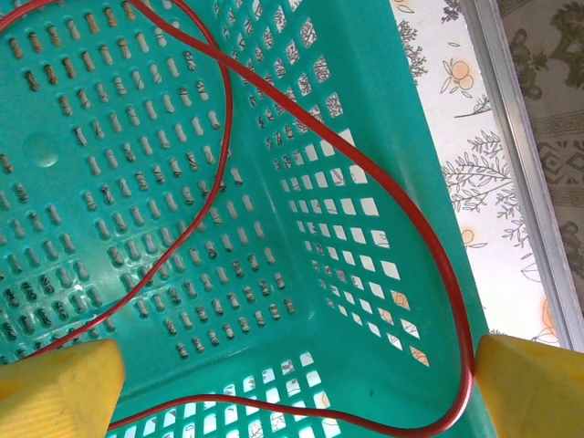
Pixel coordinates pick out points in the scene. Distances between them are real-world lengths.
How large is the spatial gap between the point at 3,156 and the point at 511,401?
0.222 metres

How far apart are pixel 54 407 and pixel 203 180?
126mm

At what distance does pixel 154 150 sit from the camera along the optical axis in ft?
0.578

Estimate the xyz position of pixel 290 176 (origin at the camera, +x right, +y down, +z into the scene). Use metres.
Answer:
(-0.002, -0.019, 0.159)

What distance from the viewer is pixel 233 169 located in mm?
185

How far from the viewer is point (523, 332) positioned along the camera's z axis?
22.3cm

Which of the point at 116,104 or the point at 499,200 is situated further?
the point at 499,200

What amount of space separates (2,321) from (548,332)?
31.5 cm

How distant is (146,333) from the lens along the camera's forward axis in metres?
0.187

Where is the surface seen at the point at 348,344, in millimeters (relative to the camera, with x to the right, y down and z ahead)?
(26, 61, 171)

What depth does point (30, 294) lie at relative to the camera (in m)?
0.178

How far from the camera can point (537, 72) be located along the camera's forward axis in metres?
0.235

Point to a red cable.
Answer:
(435,246)

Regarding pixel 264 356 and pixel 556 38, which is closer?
pixel 264 356

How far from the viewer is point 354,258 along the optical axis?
0.434 feet

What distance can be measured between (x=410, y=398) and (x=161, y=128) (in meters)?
0.161

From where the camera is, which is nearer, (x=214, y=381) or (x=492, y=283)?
(x=214, y=381)

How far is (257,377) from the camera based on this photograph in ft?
0.596
